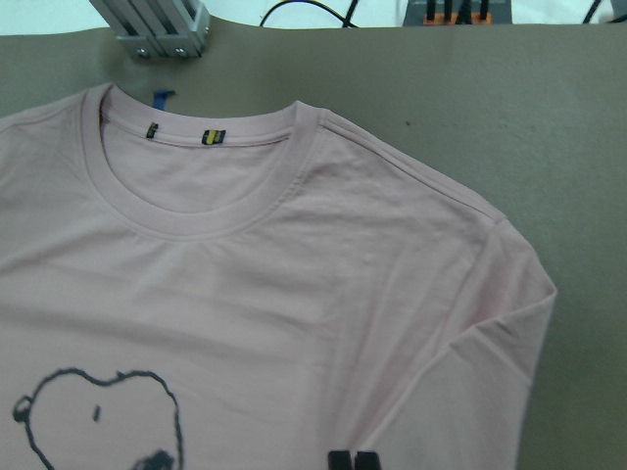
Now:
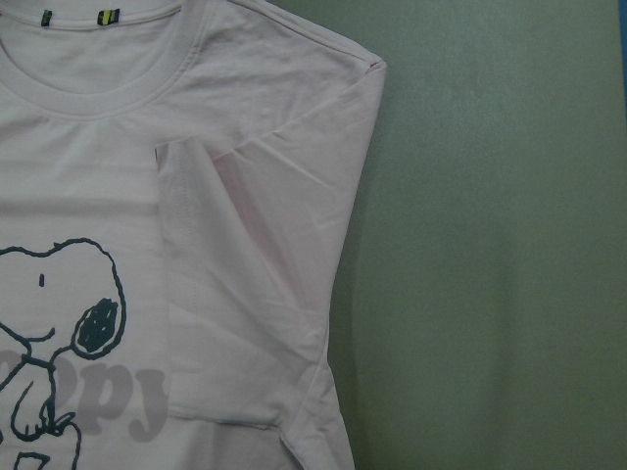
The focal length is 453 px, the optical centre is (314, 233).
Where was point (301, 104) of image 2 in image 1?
[409, 254]
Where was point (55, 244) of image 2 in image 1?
[118, 373]
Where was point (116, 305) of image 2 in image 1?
[171, 459]
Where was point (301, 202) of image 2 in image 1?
[400, 370]
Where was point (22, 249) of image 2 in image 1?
[82, 372]
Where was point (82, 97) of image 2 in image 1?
[174, 215]
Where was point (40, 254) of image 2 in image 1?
[101, 382]
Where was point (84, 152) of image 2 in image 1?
[166, 274]
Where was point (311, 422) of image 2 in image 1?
out of view
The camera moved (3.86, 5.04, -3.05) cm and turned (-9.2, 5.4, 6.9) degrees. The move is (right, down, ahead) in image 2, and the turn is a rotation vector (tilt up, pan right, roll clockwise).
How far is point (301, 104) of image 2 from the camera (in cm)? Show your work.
Same point in image 1: (409, 254)
Lens distortion: small
With the camera's turn undone = (409, 254) rotated by (9.2, -5.4, -6.9) degrees = (363, 172)
Disparity in y = 172 - 104 = 68 px
Pixels from centre = 172 - 233 = -61 px
Depth = (focal length · move down - pixels from centre · move ahead) / disparity = (453 · 5.04 - (-61) · (-3.05)) / 68 = (2283.12 - 186.05) / 68 = 2097.07 / 68 = 30.8 cm
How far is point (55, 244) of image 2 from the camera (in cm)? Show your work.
Same point in image 1: (118, 373)
Lens distortion: small
With the camera's turn undone = (118, 373) rotated by (9.2, -5.4, -6.9) degrees = (89, 326)
Disparity in y = 326 - 244 = 82 px
Pixels from centre = 326 - 233 = 93 px
Depth = (focal length · move down - pixels from centre · move ahead) / disparity = (453 · 5.04 - 93 · (-3.05)) / 82 = (2283.12 - (-283.65)) / 82 = 2566.77 / 82 = 31.3 cm
